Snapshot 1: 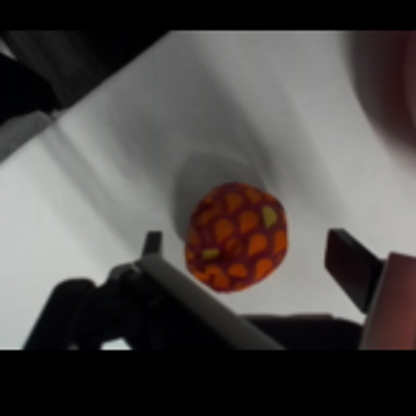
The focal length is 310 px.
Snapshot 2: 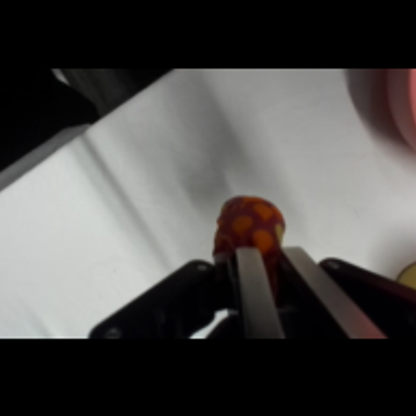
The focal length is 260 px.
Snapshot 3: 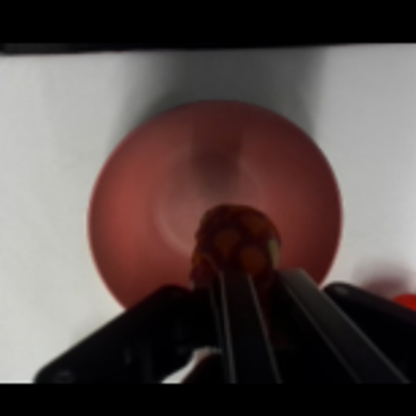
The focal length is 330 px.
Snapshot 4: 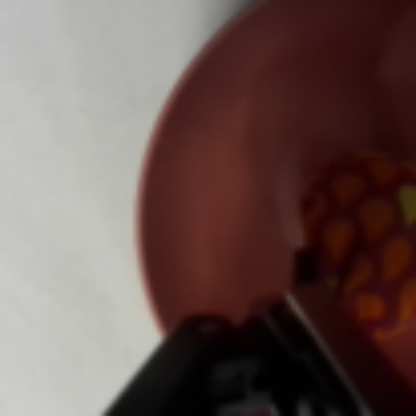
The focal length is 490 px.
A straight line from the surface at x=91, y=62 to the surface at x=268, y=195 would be 9.2 centimeters long.
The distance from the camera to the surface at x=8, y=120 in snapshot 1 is 67.4 centimeters.
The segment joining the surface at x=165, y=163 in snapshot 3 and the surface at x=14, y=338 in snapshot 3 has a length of 23.0 centimeters.
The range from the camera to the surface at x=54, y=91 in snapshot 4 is 22.2 centimeters.
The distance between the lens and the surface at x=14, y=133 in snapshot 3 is 25.5 centimeters.
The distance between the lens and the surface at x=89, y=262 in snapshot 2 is 27.8 centimeters.
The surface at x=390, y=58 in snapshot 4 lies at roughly 18.1 centimeters from the camera.
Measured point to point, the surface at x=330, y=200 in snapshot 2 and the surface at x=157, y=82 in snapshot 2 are 19.2 centimeters apart.
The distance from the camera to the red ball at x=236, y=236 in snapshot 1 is 17.6 centimeters.
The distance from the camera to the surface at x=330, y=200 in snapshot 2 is 25.0 centimeters.
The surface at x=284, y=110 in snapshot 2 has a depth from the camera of 22.7 centimeters.
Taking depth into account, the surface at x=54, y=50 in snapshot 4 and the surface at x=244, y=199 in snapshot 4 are 10.0 centimeters apart.
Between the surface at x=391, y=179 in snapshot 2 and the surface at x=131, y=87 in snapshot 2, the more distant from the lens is the surface at x=131, y=87 in snapshot 2.
